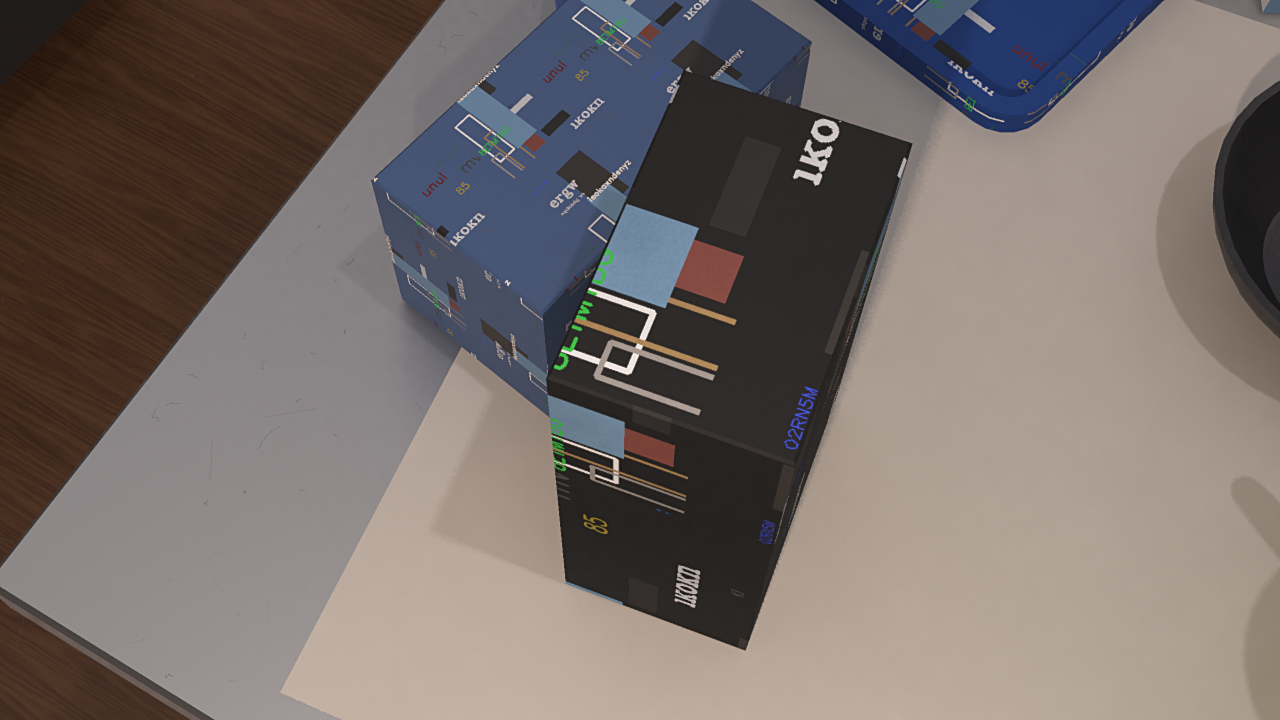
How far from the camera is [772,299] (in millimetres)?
382

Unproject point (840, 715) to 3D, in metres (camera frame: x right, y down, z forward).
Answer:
(0.062, 0.109, 0.500)

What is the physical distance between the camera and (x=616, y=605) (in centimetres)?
51.4

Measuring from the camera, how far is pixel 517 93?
501 millimetres

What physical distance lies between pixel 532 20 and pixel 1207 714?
339 millimetres

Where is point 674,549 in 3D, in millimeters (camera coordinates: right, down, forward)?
(9, 52, 447)

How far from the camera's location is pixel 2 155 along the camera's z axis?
5.114 ft

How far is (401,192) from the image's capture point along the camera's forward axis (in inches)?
19.11

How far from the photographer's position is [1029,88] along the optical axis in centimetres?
59.6

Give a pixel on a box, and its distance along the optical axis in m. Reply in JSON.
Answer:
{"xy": [714, 351], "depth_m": 0.376}

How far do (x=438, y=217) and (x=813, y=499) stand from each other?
15.4 centimetres

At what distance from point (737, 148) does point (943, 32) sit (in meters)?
0.23

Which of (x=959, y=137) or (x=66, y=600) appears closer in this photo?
(x=66, y=600)

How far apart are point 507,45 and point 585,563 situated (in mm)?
216

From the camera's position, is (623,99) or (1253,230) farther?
(1253,230)

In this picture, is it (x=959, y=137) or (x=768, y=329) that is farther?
(x=959, y=137)

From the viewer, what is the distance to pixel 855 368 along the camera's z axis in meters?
0.55

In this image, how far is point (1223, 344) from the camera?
55.6 centimetres
